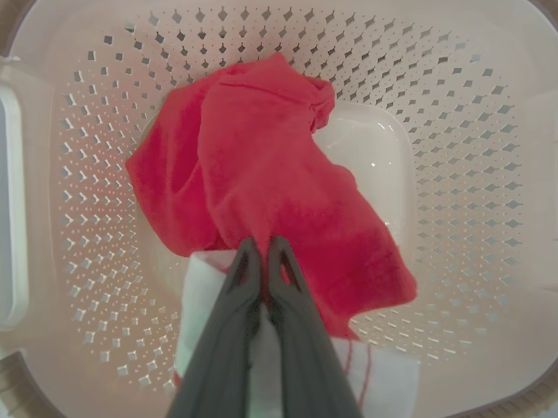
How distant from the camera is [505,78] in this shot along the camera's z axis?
17.0cm

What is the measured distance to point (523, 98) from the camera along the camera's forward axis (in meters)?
0.166

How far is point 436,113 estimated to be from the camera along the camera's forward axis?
0.207 meters

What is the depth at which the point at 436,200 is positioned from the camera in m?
0.212

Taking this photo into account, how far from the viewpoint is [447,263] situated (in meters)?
0.202

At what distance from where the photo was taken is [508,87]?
0.170 m

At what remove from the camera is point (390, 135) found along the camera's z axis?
0.795 ft

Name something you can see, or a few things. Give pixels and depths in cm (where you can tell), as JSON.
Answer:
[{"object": "basket", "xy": [465, 132], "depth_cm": 19.4}, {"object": "garment", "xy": [252, 165]}]

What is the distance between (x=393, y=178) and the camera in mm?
241
